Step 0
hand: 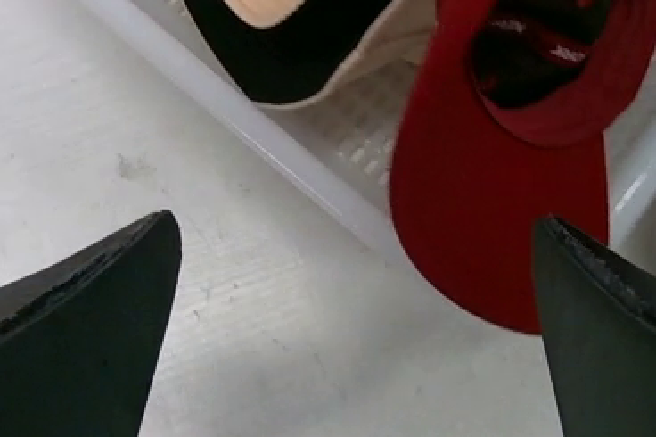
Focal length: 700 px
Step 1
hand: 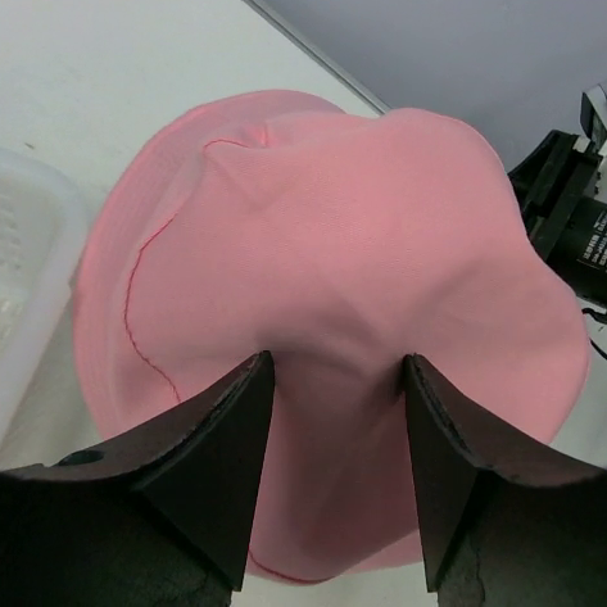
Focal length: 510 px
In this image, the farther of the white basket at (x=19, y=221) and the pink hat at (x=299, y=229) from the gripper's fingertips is the white basket.
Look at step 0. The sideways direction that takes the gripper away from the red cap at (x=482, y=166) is left.
